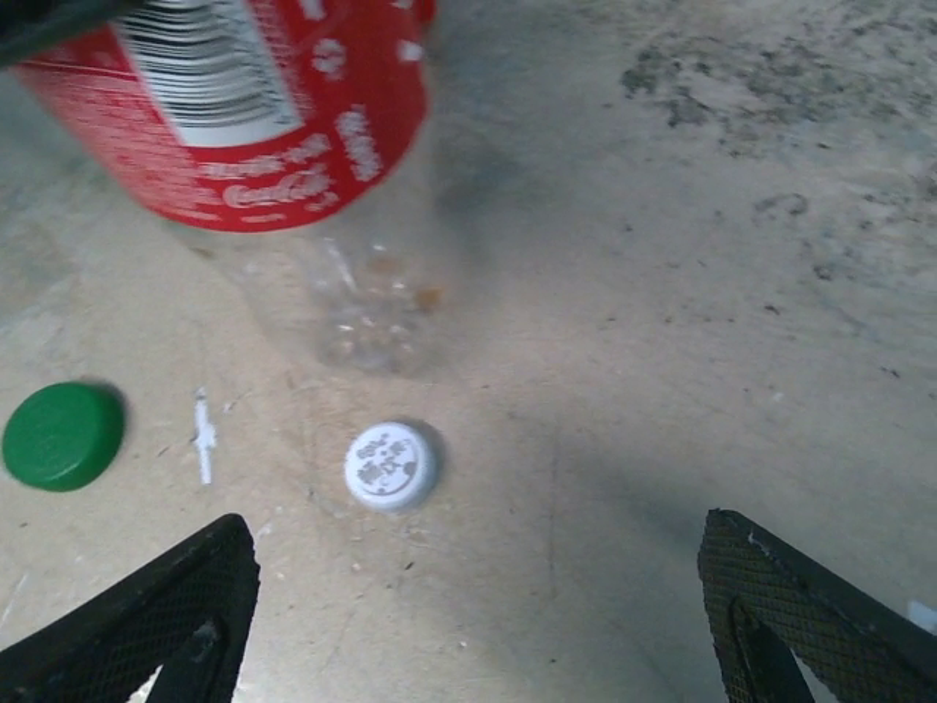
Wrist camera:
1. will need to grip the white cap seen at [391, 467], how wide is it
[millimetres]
Approximately 29 millimetres.
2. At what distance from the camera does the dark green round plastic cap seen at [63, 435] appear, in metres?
Close to 0.208 metres.
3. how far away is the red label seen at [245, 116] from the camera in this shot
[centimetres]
Somewhere near 8.9 centimetres.
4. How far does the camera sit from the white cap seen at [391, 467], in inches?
I'd say 7.5 inches.
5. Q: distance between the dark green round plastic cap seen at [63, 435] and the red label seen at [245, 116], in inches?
Roughly 7.0 inches.
